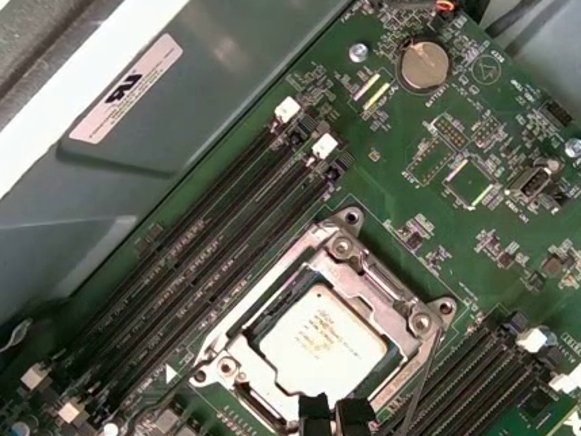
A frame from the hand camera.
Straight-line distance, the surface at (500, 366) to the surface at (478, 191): 2.9 in.
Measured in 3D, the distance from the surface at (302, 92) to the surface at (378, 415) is 5.6 in.
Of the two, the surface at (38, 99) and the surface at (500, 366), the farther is the surface at (500, 366).
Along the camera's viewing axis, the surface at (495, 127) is 8.8 in out.
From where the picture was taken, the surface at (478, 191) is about 8.9 in away.
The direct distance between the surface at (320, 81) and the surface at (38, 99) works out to 6.3 in.
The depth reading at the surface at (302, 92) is 8.9 in.
